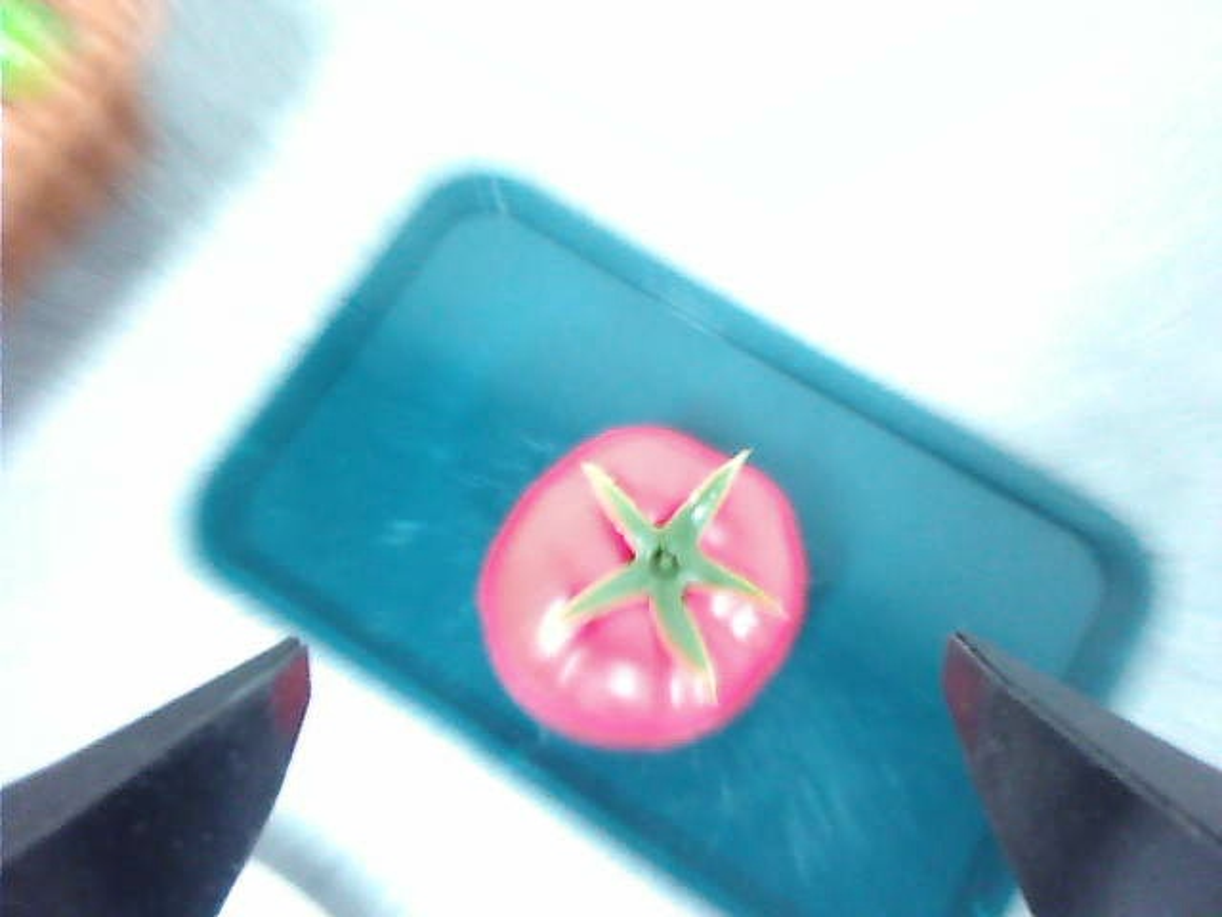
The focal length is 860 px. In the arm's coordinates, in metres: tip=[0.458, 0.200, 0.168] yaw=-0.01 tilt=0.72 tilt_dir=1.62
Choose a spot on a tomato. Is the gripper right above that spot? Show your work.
Tomato: pixel (644, 587)
Where the gripper would land: (645, 701)
Offset right in the image ≈ 0.001 m
Offset up in the image ≈ 0.023 m
Image right, in the arm's axes = (cos(yaw), sin(yaw)) = (cos(-0.01), sin(-0.01)) = (1.000, -0.010)
Image up, in the arm's axes = (-sin(yaw), cos(yaw)) = (0.010, 1.000)
Move = offset right * image right + offset up * image up = 0.001 * (1.000, -0.010) + 0.023 * (0.010, 1.000) = (0.001, 0.023) m
Target = tip + move = (0.458, 0.200) + (0.001, 0.023) = (0.459, 0.223) m
Distance to move = sqrt(0.001^2 + 0.023^2) = 0.023 m
Lined up (within 0.02 m)? 0.023 >= 0.02, so no
